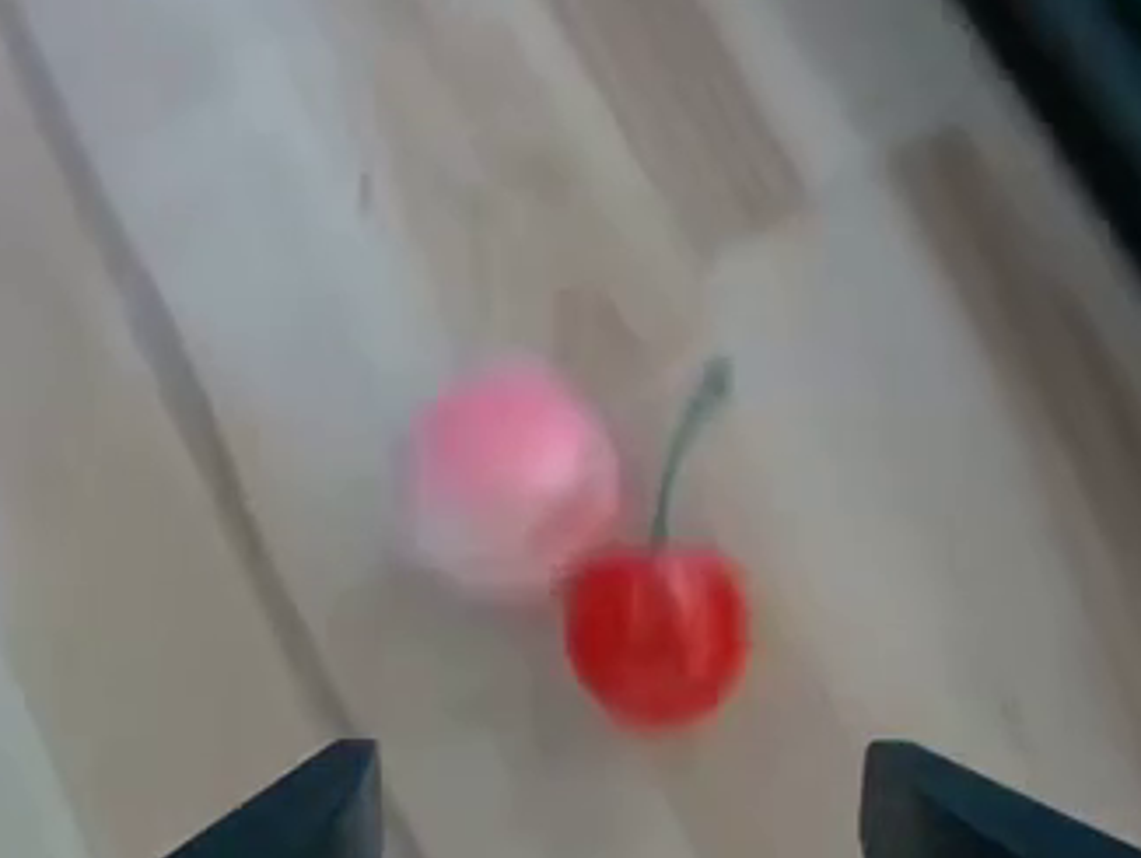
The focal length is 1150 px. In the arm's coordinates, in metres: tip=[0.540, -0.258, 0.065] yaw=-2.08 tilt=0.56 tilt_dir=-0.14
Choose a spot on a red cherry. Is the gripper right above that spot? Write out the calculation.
Red cherry: pixel (656, 600)
Spot straight below the gripper: (706, 784)
Error right in the picture ≈ -0.004 m
Error up in the picture ≈ 0.024 m
Picture right, in the arm's axes = (cos(yaw), sin(yaw)) = (cos(-2.08), sin(-2.08)) = (-0.487, -0.873)
Picture up, in the arm's axes = (-sin(yaw), cos(yaw)) = (0.873, -0.487)
Move = error right × picture right + error up × picture up = -0.004 × (-0.487, -0.873) + 0.024 × (0.873, -0.487) = (0.023, -0.008) m
Goal = tip + move = (0.540, -0.258) + (0.023, -0.008) = (0.563, -0.266) m
Length of the move = √(0.023² + (-0.008)²) = 0.024 m
Lined up (within 0.02 m)? 0.024 ≥ 0.02, so no
